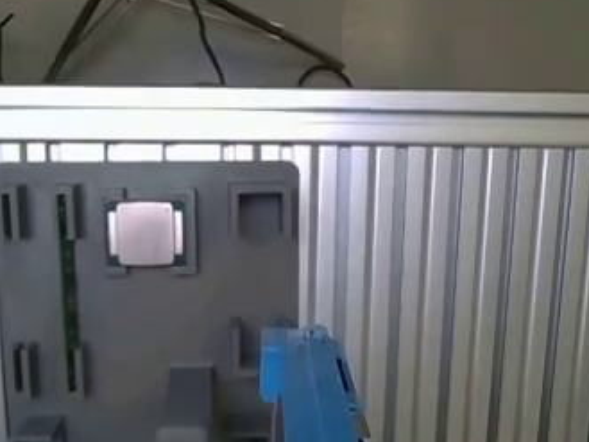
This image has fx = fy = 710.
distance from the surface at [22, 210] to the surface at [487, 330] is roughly 33.6 centimetres
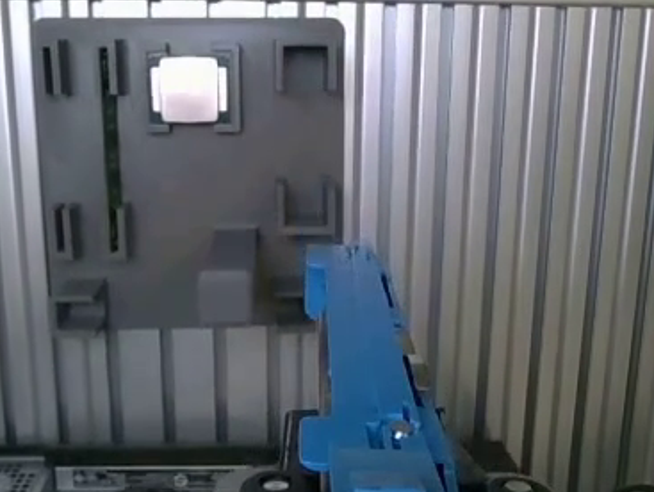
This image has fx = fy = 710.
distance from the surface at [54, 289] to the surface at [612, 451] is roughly 44.1 centimetres
